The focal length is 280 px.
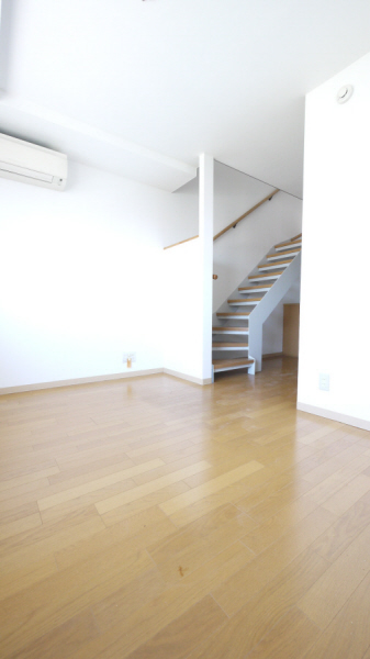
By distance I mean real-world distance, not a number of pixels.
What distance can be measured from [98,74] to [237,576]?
2875 millimetres

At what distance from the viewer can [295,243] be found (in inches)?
183

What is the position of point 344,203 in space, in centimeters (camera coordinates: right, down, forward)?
(112, -88, 195)

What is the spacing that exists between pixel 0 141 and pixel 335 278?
9.54 feet

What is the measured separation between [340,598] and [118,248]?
325cm

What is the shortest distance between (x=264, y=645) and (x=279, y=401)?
1943mm

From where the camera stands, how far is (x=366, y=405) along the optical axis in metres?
1.87

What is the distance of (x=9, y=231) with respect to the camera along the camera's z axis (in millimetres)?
2617

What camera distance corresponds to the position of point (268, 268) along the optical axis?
4.53 metres

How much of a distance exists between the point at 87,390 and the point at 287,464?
81.1 inches

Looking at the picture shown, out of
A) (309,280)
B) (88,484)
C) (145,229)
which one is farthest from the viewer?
(145,229)

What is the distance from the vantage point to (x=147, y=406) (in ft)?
7.64

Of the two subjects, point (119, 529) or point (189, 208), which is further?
point (189, 208)

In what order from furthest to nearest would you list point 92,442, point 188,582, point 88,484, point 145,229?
point 145,229 → point 92,442 → point 88,484 → point 188,582

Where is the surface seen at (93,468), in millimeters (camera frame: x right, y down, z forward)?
(-462, 705, 1412)

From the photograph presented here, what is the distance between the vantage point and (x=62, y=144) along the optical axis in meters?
2.65

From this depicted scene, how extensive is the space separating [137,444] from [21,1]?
2568mm

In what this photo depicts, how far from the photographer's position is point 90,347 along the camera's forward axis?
312 centimetres

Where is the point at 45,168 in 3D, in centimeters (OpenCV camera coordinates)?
(-127, -146, 253)

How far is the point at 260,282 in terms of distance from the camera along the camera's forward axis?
15.0 feet

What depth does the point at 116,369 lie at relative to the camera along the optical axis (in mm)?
3312

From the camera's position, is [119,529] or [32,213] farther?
[32,213]

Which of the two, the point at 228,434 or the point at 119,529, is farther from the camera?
the point at 228,434
